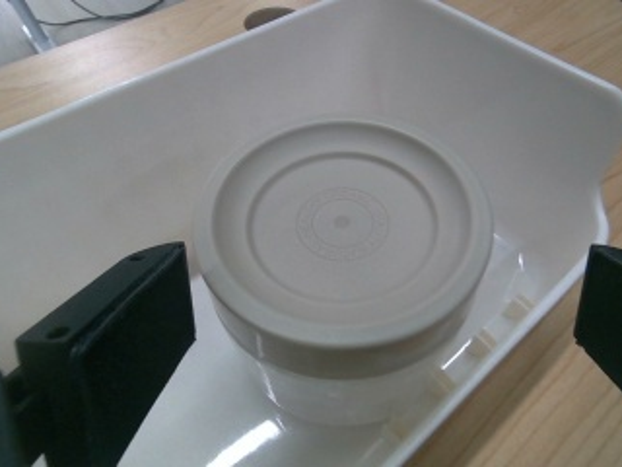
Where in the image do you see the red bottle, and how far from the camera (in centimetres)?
Not in the image
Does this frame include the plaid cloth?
No
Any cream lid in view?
Yes
